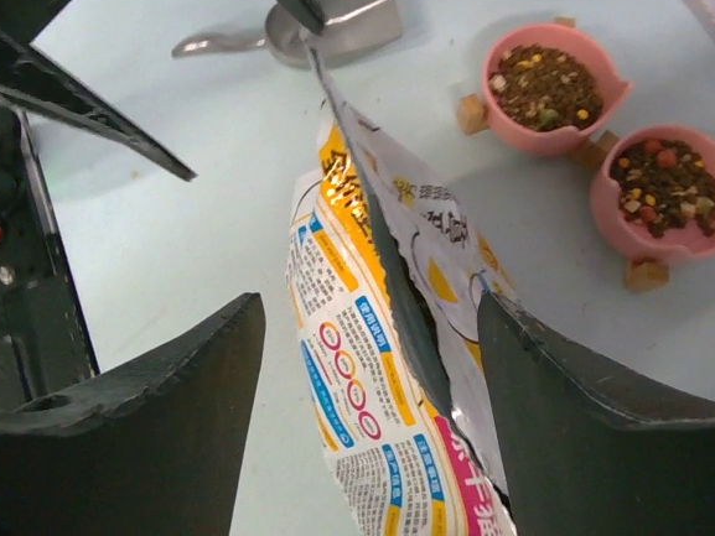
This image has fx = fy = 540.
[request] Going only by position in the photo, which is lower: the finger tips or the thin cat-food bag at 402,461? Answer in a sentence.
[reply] In the photo, the thin cat-food bag at 402,461 appears lower than the finger tips.
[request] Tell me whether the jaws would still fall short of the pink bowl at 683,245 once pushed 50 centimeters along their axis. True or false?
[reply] false
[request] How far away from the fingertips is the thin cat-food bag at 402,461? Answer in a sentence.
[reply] The thin cat-food bag at 402,461 lies roughly 17.4 centimeters from the fingertips.
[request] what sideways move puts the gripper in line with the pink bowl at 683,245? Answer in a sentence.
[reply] The sideways correction needed to align the end effector with the pink bowl at 683,245 is 28.2 centimeters right.
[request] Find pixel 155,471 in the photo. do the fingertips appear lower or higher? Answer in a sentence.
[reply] In the photo, the fingertips appear higher than pixel 155,471.
